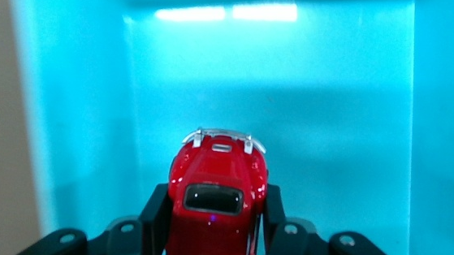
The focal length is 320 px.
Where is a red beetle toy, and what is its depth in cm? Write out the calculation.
Position in the image: (215, 205)
Endpoints: (173, 205), (262, 209)
Span in the image = sqrt((262 - 173)^2 + (209 - 205)^2) = 89 px
Actual span ≈ 3.9 cm
Distance from the camera = focal length * actual span / span in the image = 320 * 3.9 / 89 = 14.0 cm
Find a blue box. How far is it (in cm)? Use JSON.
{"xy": [75, 104], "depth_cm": 18.0}
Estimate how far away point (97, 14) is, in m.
0.201
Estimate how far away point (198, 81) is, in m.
0.245
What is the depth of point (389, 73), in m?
0.238
